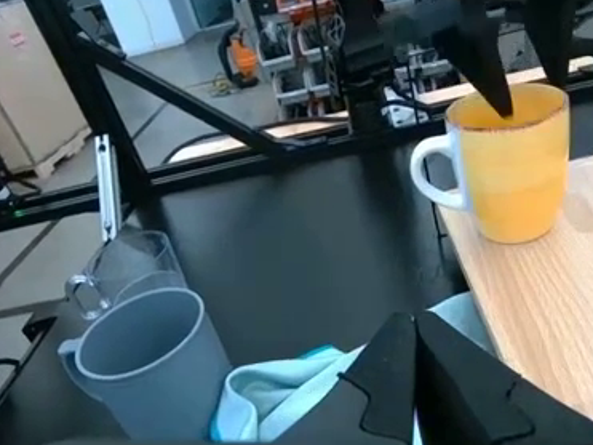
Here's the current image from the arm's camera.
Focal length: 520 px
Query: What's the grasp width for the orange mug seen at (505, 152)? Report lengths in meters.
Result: approximately 0.111 metres
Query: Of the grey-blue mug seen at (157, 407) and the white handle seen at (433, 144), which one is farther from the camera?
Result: the white handle
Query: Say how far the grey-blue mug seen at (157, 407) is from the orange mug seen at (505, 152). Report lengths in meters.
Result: approximately 0.279 metres
